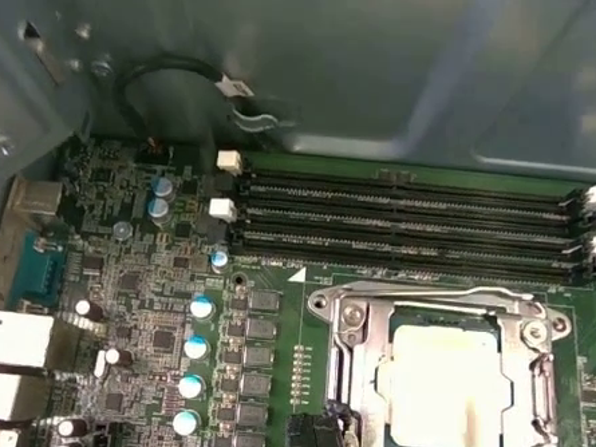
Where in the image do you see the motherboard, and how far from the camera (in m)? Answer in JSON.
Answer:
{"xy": [176, 301], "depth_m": 0.206}

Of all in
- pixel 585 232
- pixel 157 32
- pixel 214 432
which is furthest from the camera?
pixel 585 232

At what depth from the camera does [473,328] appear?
0.204 metres

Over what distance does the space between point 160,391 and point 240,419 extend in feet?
0.106

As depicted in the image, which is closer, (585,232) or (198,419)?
(198,419)

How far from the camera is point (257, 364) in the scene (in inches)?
7.71

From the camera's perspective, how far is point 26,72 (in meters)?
0.143

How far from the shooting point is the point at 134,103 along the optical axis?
19.8cm

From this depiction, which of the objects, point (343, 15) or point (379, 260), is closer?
point (343, 15)

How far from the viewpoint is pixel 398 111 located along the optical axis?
201 millimetres

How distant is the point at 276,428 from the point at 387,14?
0.476ft

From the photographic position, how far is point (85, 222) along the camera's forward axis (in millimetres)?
215

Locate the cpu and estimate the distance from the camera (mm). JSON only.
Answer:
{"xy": [453, 384], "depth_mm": 194}

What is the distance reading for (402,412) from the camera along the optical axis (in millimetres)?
190

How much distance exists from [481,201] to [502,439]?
93 mm

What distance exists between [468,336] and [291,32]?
0.412ft

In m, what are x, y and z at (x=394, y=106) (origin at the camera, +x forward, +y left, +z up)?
(0.197, -0.035, 0.043)

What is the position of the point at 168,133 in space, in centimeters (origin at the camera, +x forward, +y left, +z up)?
(22.2, 5.5, 3.8)

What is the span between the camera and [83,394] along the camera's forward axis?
0.635ft
